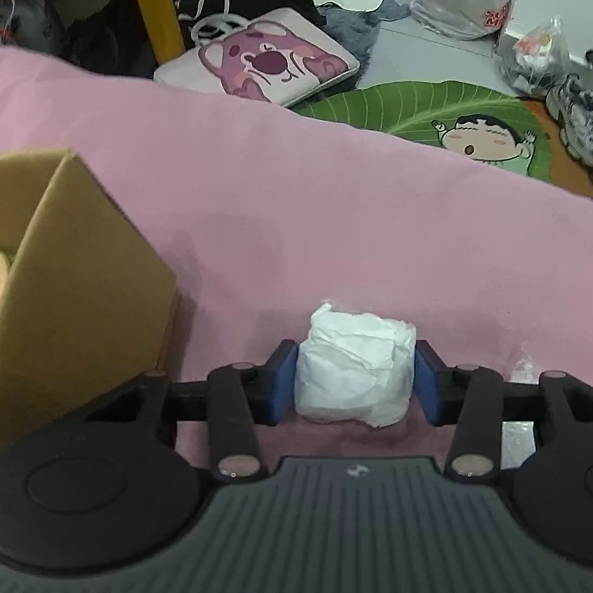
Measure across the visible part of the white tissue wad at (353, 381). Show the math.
Physical size ≈ 3.9 cm
Opposite edges: (348, 419), (363, 313)
Size in pixels = sqrt((363 - 348)^2 + (419 - 313)^2) = 107 px
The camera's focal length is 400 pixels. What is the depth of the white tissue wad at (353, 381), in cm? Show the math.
Depth = focal length * physical size / size in pixels = 400 * 3.9 / 107 = 14.6 cm
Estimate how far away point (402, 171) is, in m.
0.20
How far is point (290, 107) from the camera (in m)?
0.81
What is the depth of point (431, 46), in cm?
97.5
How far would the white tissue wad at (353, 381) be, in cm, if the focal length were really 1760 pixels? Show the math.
Depth = focal length * physical size / size in pixels = 1760 * 3.9 / 107 = 64.1 cm
